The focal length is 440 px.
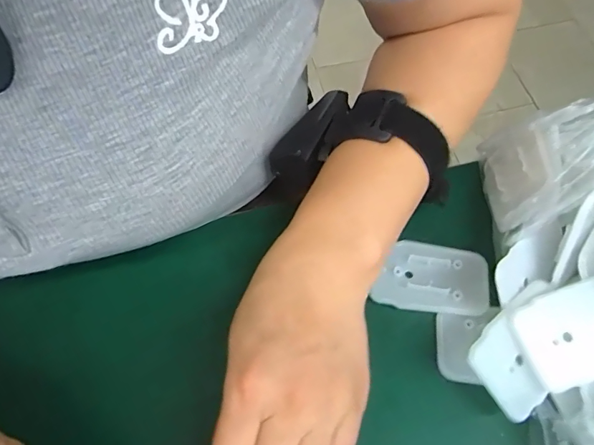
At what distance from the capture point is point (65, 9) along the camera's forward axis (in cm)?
13.3

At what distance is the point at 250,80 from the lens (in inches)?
7.27

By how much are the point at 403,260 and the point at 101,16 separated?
0.657 feet

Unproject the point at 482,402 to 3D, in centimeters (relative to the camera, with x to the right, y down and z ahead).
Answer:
(9.9, 9.6, 22.7)

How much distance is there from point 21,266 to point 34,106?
7.0 cm

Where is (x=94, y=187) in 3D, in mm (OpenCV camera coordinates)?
(-75, -13, 168)

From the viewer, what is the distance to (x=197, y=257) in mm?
285

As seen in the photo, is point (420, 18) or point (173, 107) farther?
point (420, 18)

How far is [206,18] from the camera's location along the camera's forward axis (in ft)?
0.513

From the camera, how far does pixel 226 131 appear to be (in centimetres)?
18.3

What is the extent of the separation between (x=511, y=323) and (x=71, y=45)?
0.726ft

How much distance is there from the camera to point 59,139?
0.156 metres

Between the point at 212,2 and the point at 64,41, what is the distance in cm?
4.9

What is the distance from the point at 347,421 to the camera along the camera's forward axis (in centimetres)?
19.4

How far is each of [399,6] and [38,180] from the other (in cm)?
20.9

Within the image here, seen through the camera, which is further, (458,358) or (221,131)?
(458,358)

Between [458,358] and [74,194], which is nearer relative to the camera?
[74,194]

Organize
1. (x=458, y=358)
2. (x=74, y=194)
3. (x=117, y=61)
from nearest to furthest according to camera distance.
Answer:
(x=117, y=61) → (x=74, y=194) → (x=458, y=358)

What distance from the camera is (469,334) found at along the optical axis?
24.4 centimetres

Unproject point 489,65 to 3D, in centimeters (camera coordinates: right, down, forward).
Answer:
(11.6, -9.4, 25.3)

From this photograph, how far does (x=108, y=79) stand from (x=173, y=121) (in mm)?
26

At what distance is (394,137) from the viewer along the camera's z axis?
0.230m

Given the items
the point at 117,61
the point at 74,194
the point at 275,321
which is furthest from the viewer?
the point at 275,321
